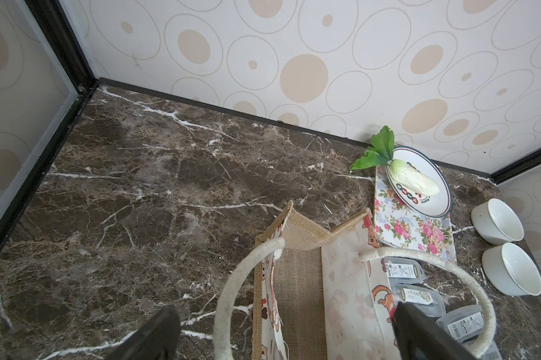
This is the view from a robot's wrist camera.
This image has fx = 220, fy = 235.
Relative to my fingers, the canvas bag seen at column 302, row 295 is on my right.
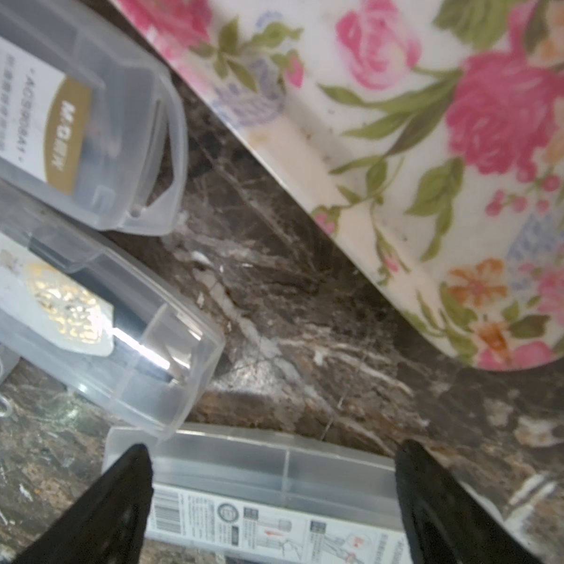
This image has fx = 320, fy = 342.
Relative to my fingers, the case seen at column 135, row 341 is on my left.
